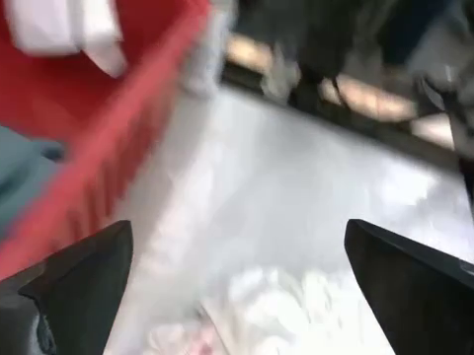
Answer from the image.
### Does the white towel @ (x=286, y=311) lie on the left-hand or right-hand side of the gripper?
Hmm, right.

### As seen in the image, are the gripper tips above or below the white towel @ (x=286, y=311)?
The gripper tips appear above the white towel @ (x=286, y=311) in the image.

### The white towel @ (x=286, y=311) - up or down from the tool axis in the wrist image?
Shift down.

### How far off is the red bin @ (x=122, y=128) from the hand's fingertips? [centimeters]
About 18.5 centimeters straight-line.

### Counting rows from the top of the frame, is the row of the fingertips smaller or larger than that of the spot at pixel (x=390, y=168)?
The row number is larger for the fingertips.

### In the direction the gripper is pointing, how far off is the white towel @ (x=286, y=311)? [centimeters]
18.1 centimeters from the fingertips.

